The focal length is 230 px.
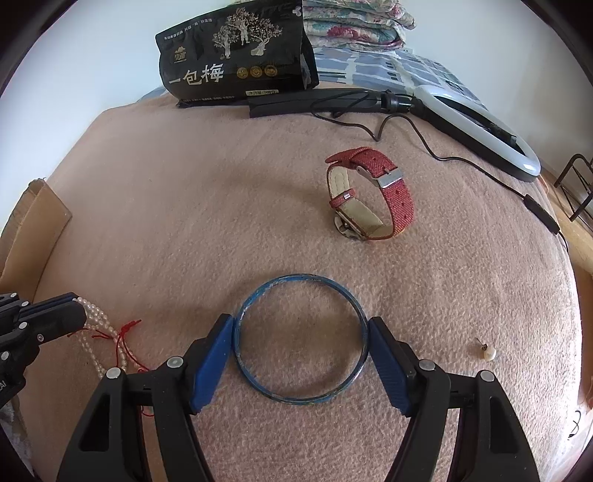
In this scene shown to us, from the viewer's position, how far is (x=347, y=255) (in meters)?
0.14

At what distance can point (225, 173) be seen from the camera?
0.18 m

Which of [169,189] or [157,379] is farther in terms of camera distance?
[169,189]

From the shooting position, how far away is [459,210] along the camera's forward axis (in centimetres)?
15.5

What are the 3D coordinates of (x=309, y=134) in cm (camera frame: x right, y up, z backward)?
(1.1, 12.4, -20.7)

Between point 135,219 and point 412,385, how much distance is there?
0.22 metres

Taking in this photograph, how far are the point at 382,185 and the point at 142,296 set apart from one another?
16.1 centimetres

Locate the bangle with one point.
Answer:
[301,339]

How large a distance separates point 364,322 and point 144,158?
288 millimetres

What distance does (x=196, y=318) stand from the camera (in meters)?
0.12

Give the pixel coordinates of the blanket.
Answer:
(222, 208)

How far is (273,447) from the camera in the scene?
8.5 cm

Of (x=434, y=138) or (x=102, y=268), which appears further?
(x=434, y=138)

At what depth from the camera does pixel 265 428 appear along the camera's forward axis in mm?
90

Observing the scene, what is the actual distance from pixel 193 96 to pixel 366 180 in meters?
0.29

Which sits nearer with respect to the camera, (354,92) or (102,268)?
(102,268)

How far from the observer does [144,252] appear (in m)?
0.14

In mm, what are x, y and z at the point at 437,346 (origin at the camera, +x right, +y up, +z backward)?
(79, -51, -106)

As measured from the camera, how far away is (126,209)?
169mm
